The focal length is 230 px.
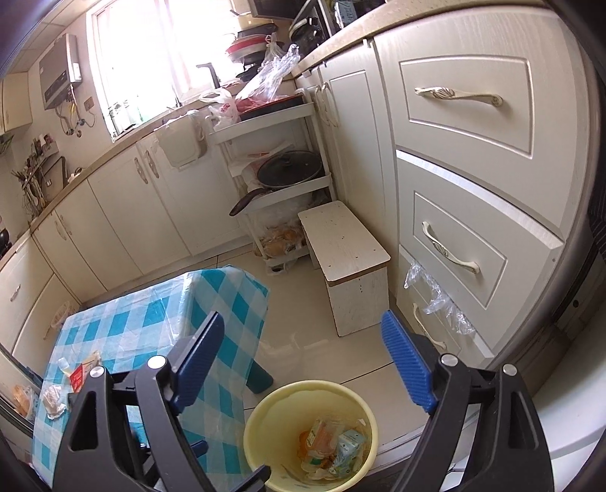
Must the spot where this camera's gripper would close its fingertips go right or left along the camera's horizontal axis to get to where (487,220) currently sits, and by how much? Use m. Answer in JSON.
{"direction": "right", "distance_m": 0.223}

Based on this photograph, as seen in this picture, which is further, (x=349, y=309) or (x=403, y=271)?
(x=349, y=309)

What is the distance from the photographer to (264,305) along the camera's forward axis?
1.960ft

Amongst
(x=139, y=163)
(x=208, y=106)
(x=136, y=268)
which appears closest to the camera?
(x=208, y=106)

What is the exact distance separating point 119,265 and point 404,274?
4.682ft

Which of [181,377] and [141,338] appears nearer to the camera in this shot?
[181,377]

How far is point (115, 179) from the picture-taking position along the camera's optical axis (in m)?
0.806

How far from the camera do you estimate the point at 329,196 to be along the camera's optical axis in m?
0.901

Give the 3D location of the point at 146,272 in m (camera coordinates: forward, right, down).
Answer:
(1.125, -0.908, 0.107)

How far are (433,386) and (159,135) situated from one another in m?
0.973

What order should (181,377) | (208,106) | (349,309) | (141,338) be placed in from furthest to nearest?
(208,106), (349,309), (141,338), (181,377)

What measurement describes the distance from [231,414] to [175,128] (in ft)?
2.920

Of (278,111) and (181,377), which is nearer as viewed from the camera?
(181,377)

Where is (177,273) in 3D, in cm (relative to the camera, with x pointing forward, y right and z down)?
(114.6, -69.2, 10.8)

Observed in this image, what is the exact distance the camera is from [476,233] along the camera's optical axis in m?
0.243

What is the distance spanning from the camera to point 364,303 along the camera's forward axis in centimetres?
63.2

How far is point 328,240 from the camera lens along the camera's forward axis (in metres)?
0.654

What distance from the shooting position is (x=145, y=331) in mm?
300

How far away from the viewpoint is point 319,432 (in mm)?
377

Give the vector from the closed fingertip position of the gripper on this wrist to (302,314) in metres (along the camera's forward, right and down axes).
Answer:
(0.668, -0.003, 0.175)

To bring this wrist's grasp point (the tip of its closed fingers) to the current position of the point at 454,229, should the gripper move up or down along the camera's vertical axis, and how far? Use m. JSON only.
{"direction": "up", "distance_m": 0.072}

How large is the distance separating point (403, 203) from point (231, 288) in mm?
403

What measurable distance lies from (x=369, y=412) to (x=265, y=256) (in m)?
0.753

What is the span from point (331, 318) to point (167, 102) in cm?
159.1

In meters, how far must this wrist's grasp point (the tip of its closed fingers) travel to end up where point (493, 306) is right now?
0.286

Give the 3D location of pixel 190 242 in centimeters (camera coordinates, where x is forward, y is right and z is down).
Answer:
(109.2, -57.4, -5.8)

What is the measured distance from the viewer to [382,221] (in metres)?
0.569
